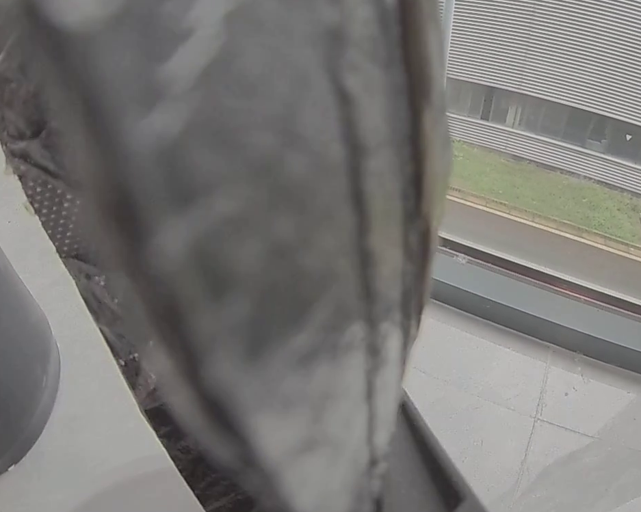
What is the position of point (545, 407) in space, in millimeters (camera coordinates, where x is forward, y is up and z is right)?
(400, -210, 287)

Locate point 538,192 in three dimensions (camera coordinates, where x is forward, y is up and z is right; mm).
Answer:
(425, 80, 299)

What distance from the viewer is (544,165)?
400 millimetres

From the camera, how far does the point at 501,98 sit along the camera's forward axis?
1.251ft

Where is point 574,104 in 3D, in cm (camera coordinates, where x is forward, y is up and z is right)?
(33.2, 17.4, 30.5)

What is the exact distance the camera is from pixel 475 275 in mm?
512

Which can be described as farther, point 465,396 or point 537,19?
point 465,396

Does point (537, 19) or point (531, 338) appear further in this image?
point (531, 338)

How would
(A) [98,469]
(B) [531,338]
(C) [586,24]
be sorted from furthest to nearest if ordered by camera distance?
(B) [531,338]
(A) [98,469]
(C) [586,24]

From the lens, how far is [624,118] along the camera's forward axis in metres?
0.304

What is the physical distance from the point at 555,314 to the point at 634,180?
0.710 ft

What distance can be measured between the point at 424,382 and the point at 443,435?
2.89 inches

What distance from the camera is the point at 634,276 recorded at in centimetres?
40.8

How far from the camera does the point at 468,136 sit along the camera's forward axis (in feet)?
1.448

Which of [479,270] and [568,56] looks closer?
[568,56]

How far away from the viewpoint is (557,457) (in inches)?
13.88

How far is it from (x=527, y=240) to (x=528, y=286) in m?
0.069

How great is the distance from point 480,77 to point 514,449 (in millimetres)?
467

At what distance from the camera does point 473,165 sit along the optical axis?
0.465 m

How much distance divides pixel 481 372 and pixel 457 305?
0.111 metres

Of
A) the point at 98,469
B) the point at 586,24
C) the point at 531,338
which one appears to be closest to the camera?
the point at 586,24

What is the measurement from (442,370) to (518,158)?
305 millimetres

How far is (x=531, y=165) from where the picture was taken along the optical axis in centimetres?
41.1
